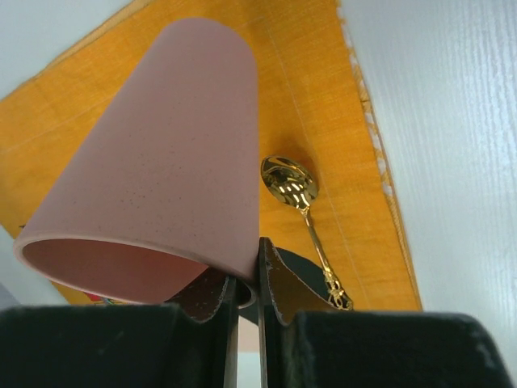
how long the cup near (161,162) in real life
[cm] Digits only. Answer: 13.0
